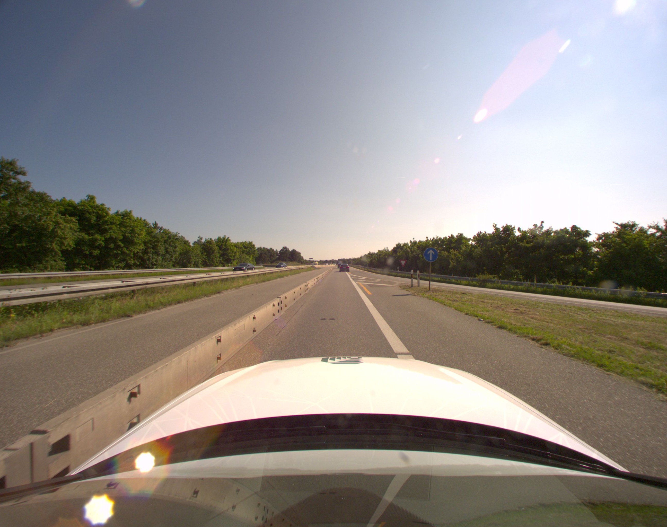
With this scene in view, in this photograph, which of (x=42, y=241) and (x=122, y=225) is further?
(x=122, y=225)

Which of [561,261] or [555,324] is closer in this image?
[555,324]

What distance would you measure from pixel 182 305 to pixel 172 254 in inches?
1378

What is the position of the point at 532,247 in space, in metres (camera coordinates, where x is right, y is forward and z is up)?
(18.24, 23.39, 1.30)

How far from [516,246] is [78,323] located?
32124 mm

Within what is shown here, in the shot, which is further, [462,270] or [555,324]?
[462,270]

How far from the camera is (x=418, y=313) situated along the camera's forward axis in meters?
7.33

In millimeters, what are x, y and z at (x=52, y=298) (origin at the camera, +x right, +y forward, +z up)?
(-7544, 6591, -949)

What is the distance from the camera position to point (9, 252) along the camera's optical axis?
953 inches

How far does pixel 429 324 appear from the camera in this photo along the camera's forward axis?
19.6 ft

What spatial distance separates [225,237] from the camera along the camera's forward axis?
61.0 metres

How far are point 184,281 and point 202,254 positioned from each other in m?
40.9

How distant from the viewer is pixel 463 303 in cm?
889

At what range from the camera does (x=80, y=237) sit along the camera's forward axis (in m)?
24.4

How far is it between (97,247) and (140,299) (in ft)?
100

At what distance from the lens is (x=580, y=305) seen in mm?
9240

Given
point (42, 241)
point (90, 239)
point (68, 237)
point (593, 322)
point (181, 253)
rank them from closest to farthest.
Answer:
1. point (593, 322)
2. point (42, 241)
3. point (68, 237)
4. point (90, 239)
5. point (181, 253)

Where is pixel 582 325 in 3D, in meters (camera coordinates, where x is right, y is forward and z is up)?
(5.87, 6.00, -1.50)

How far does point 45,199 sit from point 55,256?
203 inches

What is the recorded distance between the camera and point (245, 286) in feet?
56.3

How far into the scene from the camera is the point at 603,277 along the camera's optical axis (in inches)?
699

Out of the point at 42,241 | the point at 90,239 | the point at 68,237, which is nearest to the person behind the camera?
the point at 42,241

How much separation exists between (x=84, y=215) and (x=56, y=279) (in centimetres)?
949
